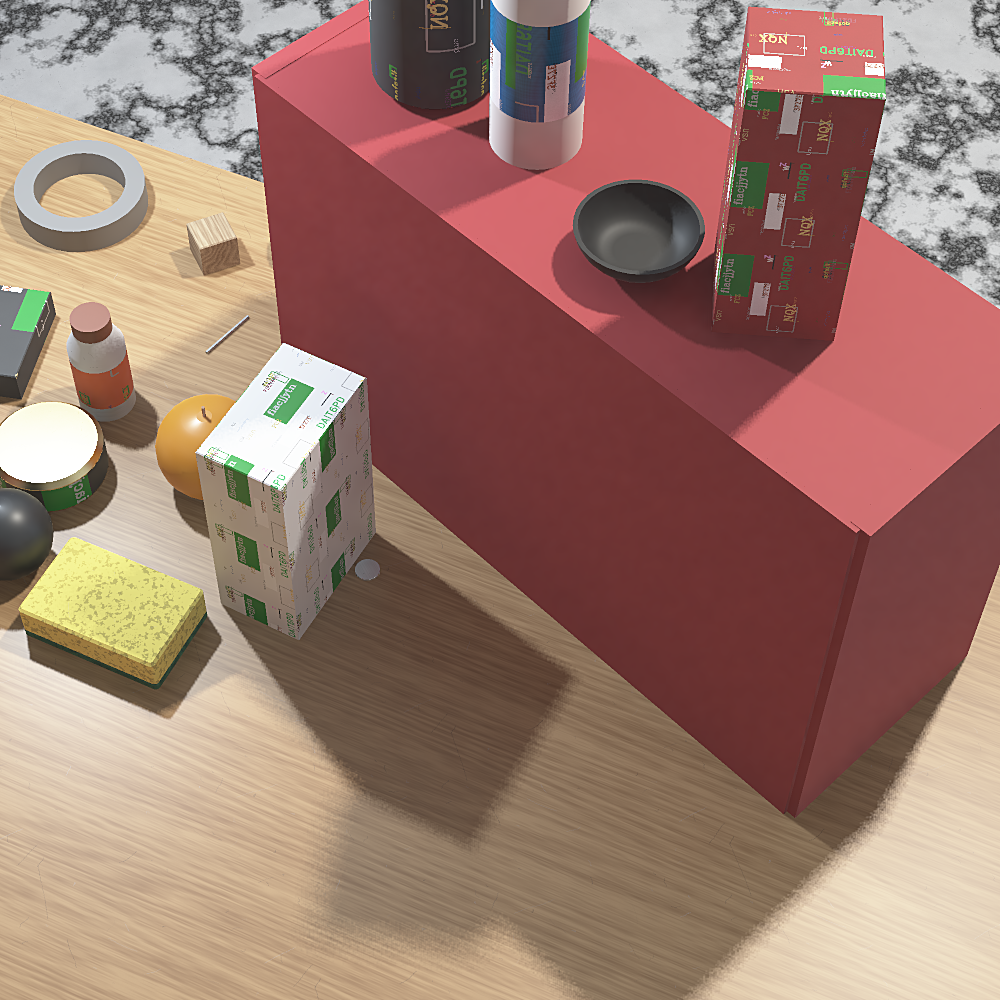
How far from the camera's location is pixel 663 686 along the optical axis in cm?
141.5

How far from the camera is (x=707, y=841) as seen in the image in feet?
4.521

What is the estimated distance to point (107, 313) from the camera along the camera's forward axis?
1527 mm

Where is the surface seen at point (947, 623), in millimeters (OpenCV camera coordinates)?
(299, 82, 1372)

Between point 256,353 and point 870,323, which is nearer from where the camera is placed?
point 870,323

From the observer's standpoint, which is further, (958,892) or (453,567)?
(453,567)

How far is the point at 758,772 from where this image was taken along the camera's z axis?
1.383m

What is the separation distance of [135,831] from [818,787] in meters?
0.460

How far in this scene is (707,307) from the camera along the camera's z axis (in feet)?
4.039

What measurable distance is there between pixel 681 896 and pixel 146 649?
404mm

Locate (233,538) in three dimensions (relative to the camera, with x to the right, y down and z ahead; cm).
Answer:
(-18.2, 2.6, 140.6)

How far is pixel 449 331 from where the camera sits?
4.431 feet

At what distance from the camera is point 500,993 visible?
1.311 metres

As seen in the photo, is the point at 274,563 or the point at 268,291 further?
the point at 268,291

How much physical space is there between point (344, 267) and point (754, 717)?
1.354 feet

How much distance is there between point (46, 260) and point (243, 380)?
0.213m

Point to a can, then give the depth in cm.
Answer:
(53, 453), 152.4 cm

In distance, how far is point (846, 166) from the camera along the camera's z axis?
3.622 ft
